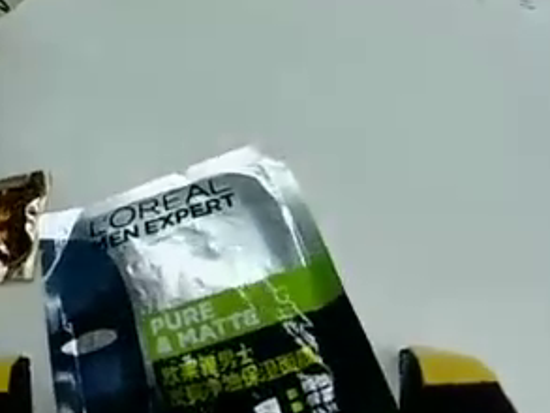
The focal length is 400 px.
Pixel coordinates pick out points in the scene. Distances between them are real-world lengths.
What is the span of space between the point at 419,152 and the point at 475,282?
6.5 cm

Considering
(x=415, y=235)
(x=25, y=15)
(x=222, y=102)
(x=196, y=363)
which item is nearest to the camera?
(x=196, y=363)

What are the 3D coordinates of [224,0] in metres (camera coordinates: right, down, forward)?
(-0.033, -0.149, 0.258)

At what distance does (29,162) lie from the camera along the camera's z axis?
19.1cm

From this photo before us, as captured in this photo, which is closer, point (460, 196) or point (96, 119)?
point (460, 196)

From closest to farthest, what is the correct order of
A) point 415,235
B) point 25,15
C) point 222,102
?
1. point 415,235
2. point 222,102
3. point 25,15

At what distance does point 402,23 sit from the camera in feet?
0.746

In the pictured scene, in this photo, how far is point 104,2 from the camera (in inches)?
11.23

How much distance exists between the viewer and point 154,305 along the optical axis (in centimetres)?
14.2

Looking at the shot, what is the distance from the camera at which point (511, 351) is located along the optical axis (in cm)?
12.2

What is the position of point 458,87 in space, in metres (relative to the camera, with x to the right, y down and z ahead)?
(0.103, -0.063, 0.193)

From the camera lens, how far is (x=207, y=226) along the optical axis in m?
0.160

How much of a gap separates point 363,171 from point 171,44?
0.500 feet

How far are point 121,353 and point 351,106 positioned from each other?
154mm

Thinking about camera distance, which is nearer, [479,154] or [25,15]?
[479,154]

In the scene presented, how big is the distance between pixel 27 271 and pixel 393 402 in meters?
0.162

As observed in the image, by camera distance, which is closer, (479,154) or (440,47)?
(479,154)

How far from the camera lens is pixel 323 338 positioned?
0.132 m

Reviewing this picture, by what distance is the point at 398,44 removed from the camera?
21.5cm

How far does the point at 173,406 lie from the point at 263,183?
0.097m

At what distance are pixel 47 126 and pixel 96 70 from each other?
0.052 metres

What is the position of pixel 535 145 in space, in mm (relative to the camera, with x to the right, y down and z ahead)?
(136, -28, 169)

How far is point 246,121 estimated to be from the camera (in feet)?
0.626
